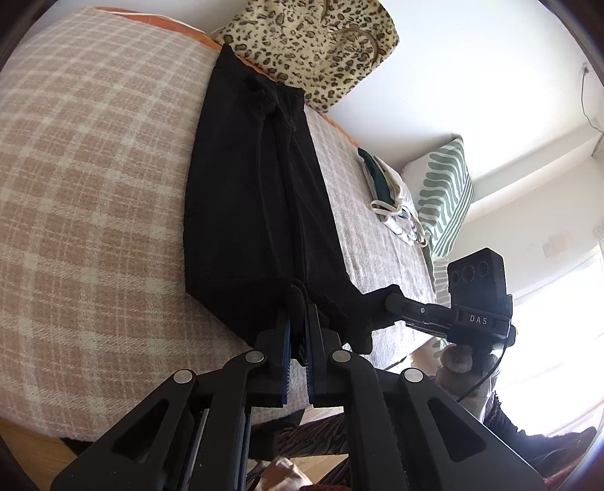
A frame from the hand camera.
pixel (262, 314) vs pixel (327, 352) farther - Pixel (262, 314).
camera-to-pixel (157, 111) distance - 17 centimeters.
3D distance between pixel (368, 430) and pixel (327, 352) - 4 centimeters.
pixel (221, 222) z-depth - 18 centimeters.
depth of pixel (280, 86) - 38 centimeters.
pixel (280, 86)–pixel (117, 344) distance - 48 centimeters.
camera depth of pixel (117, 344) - 10 centimeters.
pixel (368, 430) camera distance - 4 centimeters.
